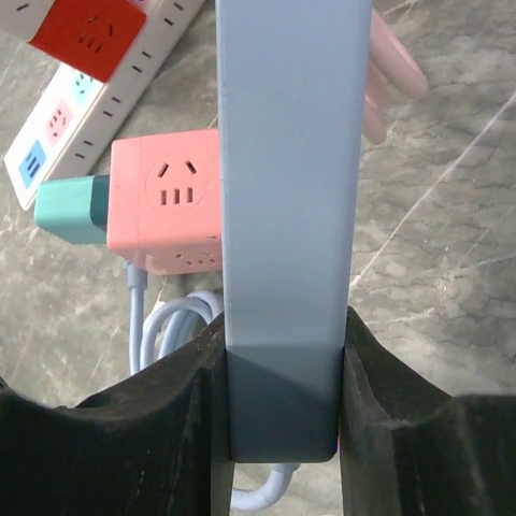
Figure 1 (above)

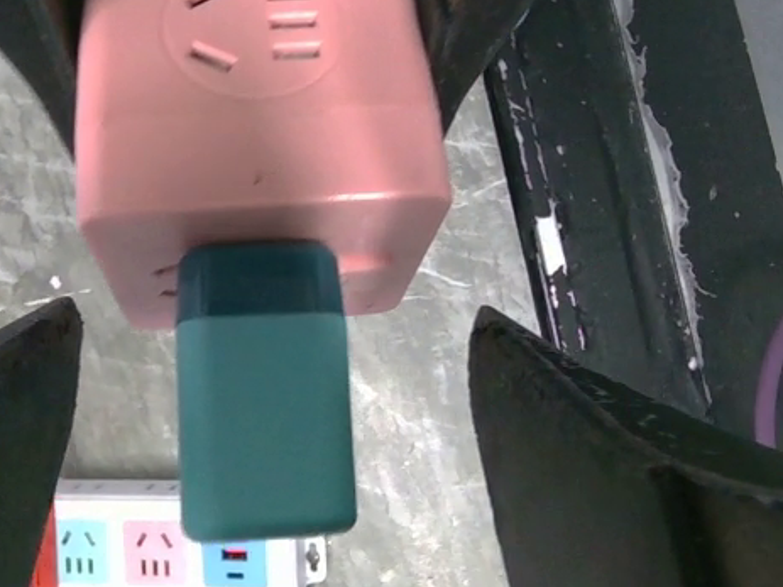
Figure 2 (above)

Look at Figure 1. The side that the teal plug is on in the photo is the left.
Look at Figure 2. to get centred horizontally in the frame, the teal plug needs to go right.
